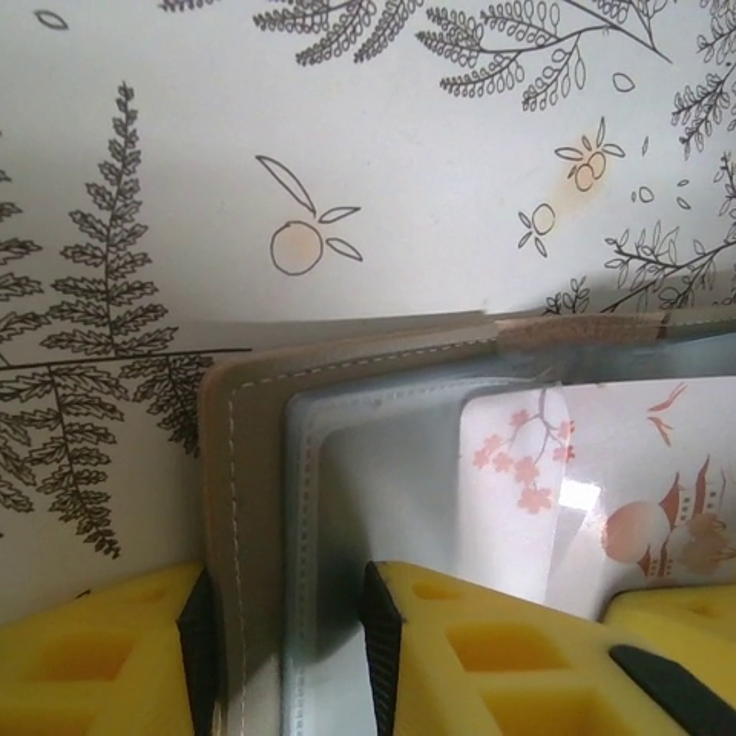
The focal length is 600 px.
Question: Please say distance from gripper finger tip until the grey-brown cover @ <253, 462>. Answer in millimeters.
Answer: Around 25 mm to the grey-brown cover @ <253, 462>.

